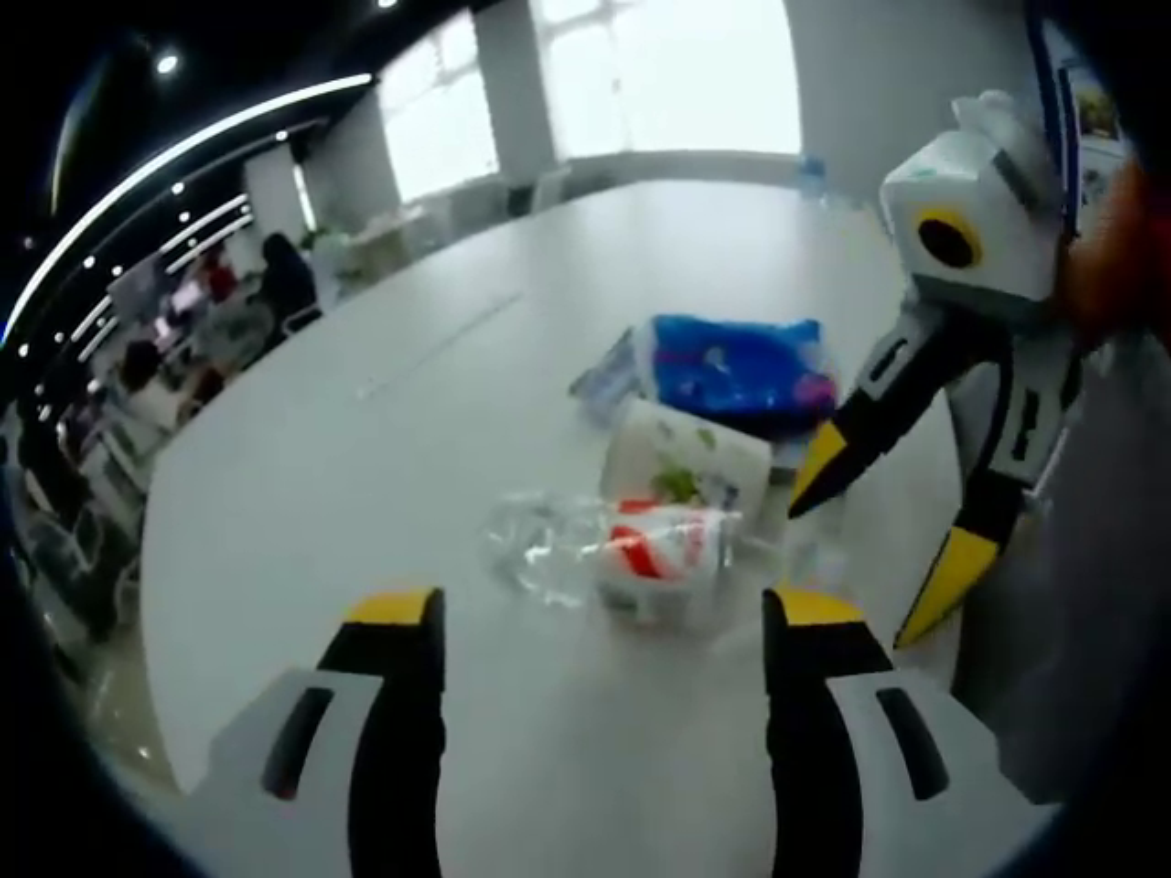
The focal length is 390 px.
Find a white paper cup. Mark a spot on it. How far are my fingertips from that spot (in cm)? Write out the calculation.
Where the fingertips would meet: at (593, 579), depth ≈ 12.4 cm
White paper cup: at (668, 456), depth ≈ 18.8 cm
Ahead = object depth - fingertip depth = 18.8 - 12.4 = 6.4 cm
Right of the fingertips ≈ 3.6 cm
Down from the fingertips ≈ -3.8 cm
Distance = √(ahead² + right² + down²) = √(6.4² + 3.6² + (-3.8)²) = 8.3 cm
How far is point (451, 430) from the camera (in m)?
0.324
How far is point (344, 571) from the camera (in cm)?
21.9
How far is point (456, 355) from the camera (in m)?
0.434
